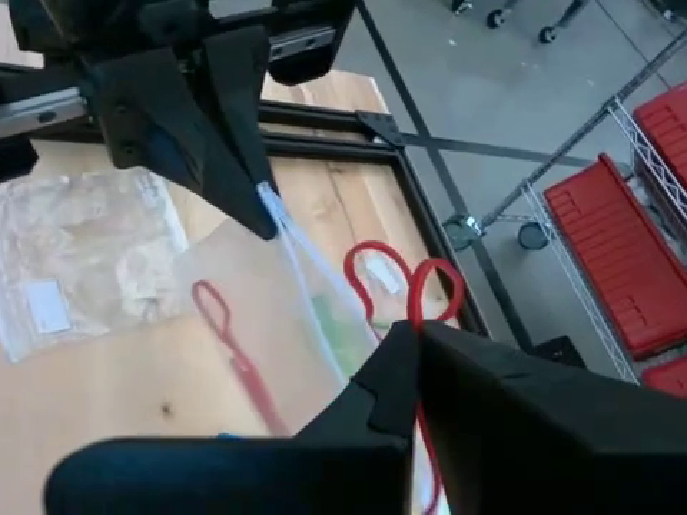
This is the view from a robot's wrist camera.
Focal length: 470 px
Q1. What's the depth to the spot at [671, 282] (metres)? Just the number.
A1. 1.133

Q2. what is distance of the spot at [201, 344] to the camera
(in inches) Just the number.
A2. 15.7

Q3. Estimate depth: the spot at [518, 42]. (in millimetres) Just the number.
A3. 3196

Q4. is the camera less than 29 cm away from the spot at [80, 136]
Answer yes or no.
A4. No.

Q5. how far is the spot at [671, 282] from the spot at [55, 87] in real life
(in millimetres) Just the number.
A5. 1353

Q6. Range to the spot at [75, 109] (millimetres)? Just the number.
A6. 179

